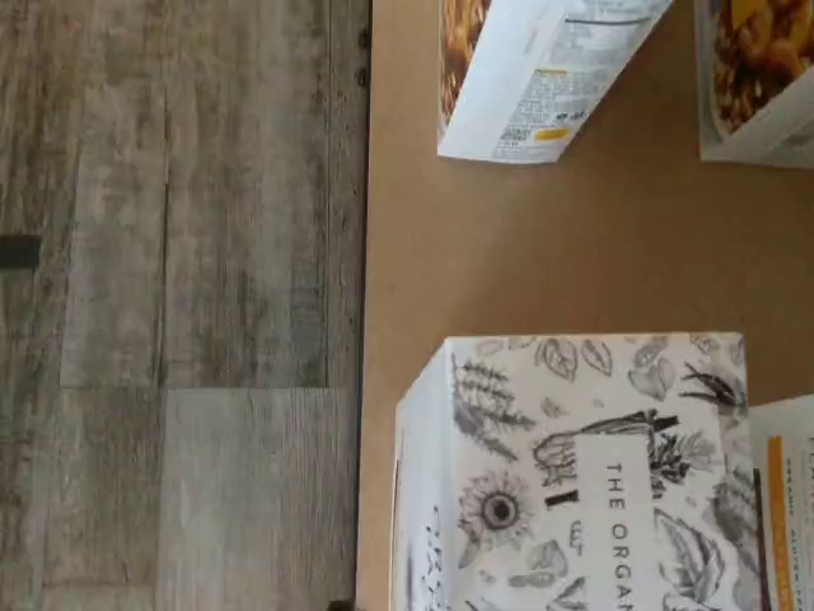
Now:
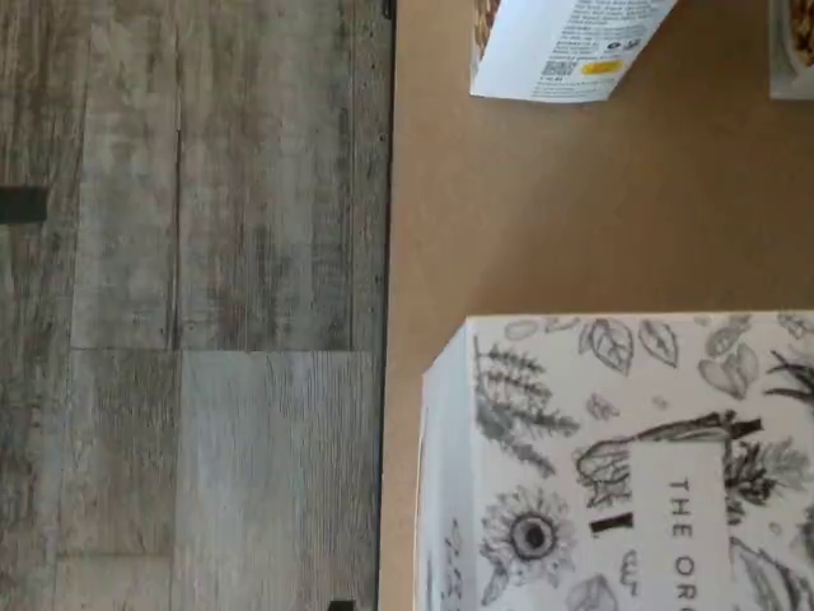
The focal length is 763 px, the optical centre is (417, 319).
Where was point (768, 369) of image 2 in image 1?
[683, 377]
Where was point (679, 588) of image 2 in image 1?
[615, 549]
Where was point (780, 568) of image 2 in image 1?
[694, 532]
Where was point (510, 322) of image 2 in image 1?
[481, 342]
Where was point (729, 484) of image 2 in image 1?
[653, 467]
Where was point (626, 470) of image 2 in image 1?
[573, 456]
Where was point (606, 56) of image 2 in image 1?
[554, 125]
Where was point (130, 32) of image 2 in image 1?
[121, 94]
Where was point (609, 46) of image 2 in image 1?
[558, 116]
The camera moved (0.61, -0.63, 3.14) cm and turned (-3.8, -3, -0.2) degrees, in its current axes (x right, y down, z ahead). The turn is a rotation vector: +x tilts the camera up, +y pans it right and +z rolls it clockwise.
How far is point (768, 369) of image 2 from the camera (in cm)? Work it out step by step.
In image 1: (683, 377)
Lens distortion: small
Corrected for the turn = (683, 377) rotated by (3.8, 3, 0.2) degrees = (728, 328)
Shift in y = 328 - 369 = -41 px
Pixels from centre = 328 - 319 = 9 px
Depth = (focal length * move down - pixels from centre * move ahead) / shift = (763 * (-0.63) - 9 * 3.14) / (-41) = (-480.69 - 28.26) / (-41) = -508.95 / (-41) = 12.4 cm
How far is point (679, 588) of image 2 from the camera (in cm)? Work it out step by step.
In image 1: (615, 549)
Lens distortion: small
Corrected for the turn = (615, 549) rotated by (3.8, 3, 0.2) degrees = (654, 499)
Shift in y = 499 - 588 = -89 px
Pixels from centre = 499 - 319 = 180 px
Depth = (focal length * move down - pixels from centre * move ahead) / shift = (763 * (-0.63) - 180 * 3.14) / (-89) = (-480.69 - 565.2) / (-89) = -1045.89 / (-89) = 11.8 cm
